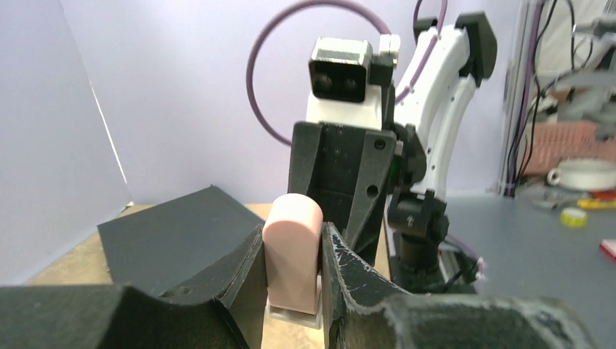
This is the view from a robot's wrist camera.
(1) Where along the depth axis is pixel (131, 222), counting from the camera? Answer in a sentence.
Solution: The camera is separated from pixel (131, 222) by 728 millimetres.
(2) What's the z-distance of pixel (153, 274) from the camera? Answer in a sentence.
Solution: From the viewpoint of this photo, pixel (153, 274) is 543 millimetres away.
(3) From where this photo was taken, how far away is pixel (167, 160)? Answer in a sentence.
Solution: The z-distance from the camera to pixel (167, 160) is 864 millimetres.
